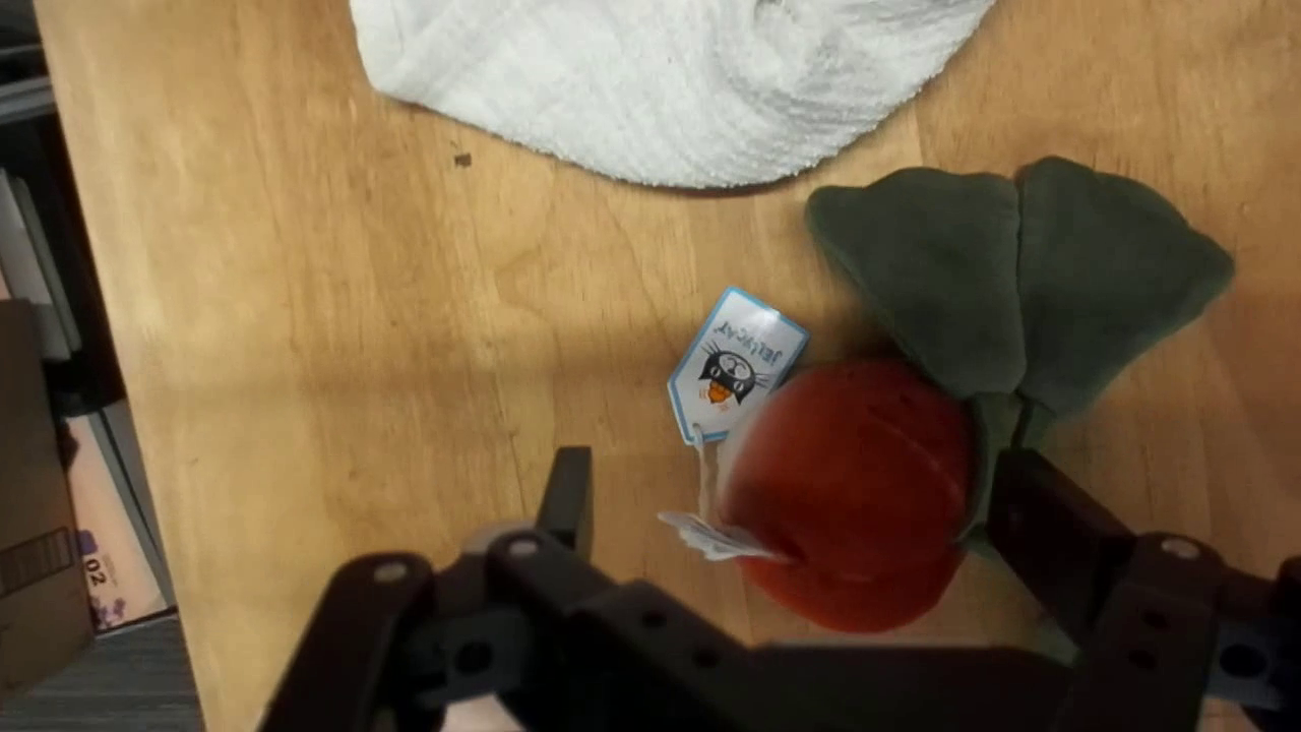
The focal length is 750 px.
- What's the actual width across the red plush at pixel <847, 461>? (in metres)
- Around 0.062 m.
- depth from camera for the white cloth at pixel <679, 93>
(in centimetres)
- Around 21.2 cm.
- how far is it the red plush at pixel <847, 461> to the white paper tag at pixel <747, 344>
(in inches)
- Around 2.8 in.
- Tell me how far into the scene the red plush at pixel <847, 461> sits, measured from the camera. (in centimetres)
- Around 18.7 cm.
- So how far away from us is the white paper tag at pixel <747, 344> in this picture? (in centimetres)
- Around 24.9 cm.
